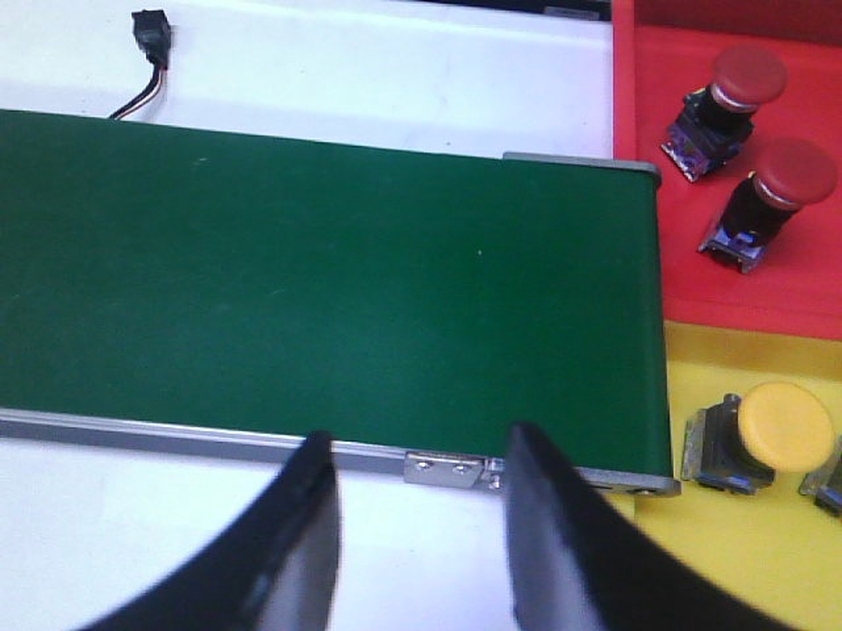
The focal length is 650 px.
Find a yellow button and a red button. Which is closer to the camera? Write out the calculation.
Yellow button: pixel (784, 423), depth ~ 26.9 cm
Red button: pixel (750, 72), depth ~ 34.5 cm
Comparison: 26.9 < 34.5
Closer: yellow button
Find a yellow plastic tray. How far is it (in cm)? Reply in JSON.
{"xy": [767, 546], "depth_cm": 32.2}
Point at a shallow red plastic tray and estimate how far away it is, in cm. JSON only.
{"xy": [667, 40], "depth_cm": 45.3}
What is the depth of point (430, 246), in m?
0.31
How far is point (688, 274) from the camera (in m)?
0.38
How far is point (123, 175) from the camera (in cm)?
31.7
